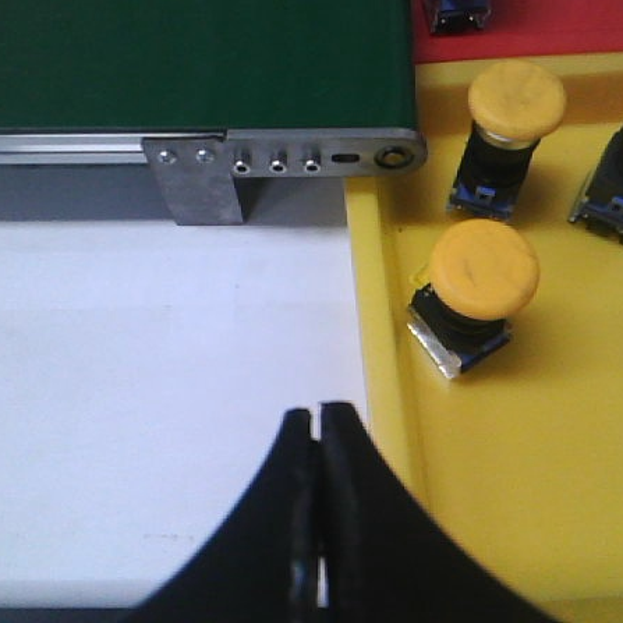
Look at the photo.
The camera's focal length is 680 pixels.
more remote of the yellow-capped button near [482, 264] and the yellow tray = The yellow tray
the yellow-capped button near [482, 264] grasp width = 37mm
the yellow tray near [591, 462] / the yellow-capped button near [482, 264] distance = 106mm
